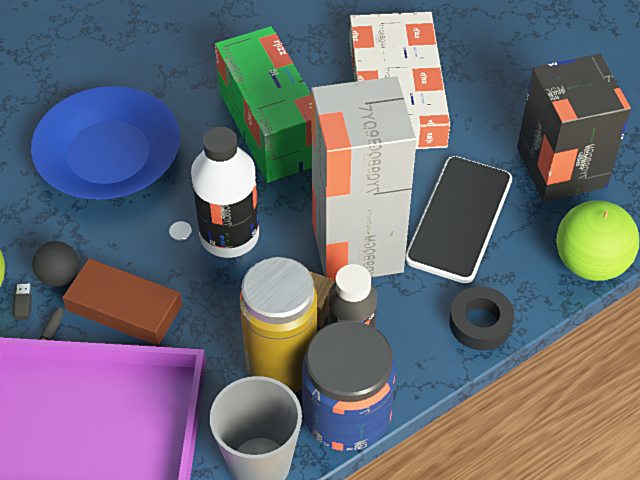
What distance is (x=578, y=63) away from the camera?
116.8 cm

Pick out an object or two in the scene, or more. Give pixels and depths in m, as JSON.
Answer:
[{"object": "plate", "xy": [105, 142], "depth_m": 1.261}, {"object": "jar", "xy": [278, 319], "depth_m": 0.991}]

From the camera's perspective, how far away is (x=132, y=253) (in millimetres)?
1184

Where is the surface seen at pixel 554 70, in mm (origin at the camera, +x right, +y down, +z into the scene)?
(221, -160, 1162)

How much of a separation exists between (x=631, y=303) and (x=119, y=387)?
1.18 m

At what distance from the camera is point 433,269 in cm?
116.5

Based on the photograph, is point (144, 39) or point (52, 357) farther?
point (144, 39)

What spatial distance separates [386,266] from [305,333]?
6.44 inches

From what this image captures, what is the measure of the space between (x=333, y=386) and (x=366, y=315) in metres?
0.11

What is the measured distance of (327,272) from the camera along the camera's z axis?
114.7 cm

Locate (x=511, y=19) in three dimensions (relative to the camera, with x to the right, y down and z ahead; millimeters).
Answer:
(213, -245, 1371)

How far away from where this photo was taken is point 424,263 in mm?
1167

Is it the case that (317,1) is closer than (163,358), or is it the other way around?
(163,358)

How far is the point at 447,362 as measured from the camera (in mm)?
1114

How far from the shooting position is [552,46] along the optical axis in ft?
4.42

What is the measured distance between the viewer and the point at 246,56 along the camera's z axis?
1.24 metres

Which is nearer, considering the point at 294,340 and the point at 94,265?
the point at 294,340

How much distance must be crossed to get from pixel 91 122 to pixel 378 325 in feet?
1.24
